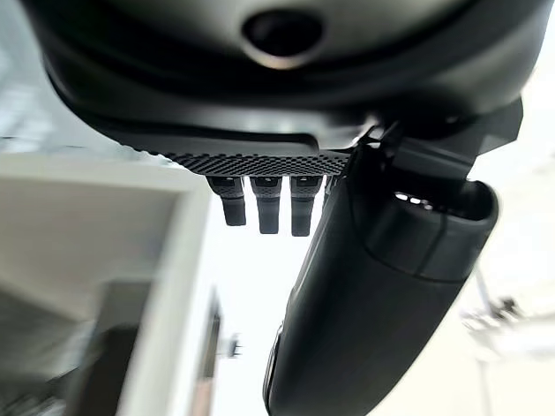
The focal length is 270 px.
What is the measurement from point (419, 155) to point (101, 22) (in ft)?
0.188

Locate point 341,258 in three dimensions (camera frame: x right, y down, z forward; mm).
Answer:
(13, 10, 54)

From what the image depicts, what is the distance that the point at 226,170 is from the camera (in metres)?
0.101

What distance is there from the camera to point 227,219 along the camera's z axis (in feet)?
0.595

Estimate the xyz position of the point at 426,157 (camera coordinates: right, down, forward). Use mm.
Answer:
(28, -9, 50)

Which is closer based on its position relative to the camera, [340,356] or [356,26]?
[356,26]

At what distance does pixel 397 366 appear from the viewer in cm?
6.0

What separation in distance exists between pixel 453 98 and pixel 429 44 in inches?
0.44

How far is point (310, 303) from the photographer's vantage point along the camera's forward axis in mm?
60

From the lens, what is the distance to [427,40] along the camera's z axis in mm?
41

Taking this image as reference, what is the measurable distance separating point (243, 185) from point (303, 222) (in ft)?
0.144

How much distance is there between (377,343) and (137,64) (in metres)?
0.072

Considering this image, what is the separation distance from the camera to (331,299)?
57 millimetres

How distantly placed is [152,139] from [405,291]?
0.214 ft

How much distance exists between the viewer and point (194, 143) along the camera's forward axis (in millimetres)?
64

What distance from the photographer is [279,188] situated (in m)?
0.150

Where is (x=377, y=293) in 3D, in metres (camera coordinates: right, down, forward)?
(0.020, 0.017, 0.052)

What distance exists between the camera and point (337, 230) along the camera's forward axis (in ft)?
0.177
